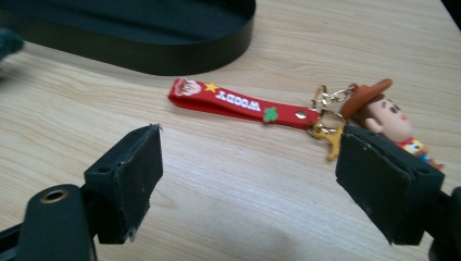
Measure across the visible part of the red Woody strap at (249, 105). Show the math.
Actual size ~ 10.6 cm
Endpoints: (171, 90), (317, 119)
Apparent size = sqrt((317 - 171)**2 + (119 - 90)**2) = 149 px
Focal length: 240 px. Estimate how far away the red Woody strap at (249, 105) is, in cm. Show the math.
Distance = focal length * actual size / apparent size = 240 * 10.6 / 149 = 17.1 cm
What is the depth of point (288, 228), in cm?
12.6
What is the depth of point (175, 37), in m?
0.23
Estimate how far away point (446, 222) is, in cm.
5.8
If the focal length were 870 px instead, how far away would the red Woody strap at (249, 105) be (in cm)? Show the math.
Distance = focal length * actual size / apparent size = 870 * 10.6 / 149 = 61.9 cm
